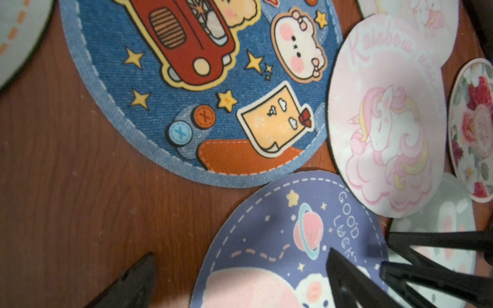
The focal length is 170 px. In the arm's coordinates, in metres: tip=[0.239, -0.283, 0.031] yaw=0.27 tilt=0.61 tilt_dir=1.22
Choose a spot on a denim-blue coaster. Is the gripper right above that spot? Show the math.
Denim-blue coaster: pixel (213, 80)
Where the gripper would land: (233, 242)
Offset right in the picture ≈ -0.013 m
Offset up in the picture ≈ 0.095 m
Picture right, in the arm's axes = (cos(yaw), sin(yaw)) = (cos(0.27), sin(0.27)) = (0.964, 0.267)
Picture up, in the arm's axes = (-sin(yaw), cos(yaw)) = (-0.267, 0.964)
Move = offset right · picture right + offset up · picture up = -0.013 · (0.964, 0.267) + 0.095 · (-0.267, 0.964) = (-0.038, 0.088) m
Goal = tip + move = (0.239, -0.283) + (-0.038, 0.088) = (0.201, -0.195) m
Length of the move = √((-0.038)² + 0.088²) = 0.096 m
Lined up (within 0.02 m)? 0.096 ≥ 0.02, so no
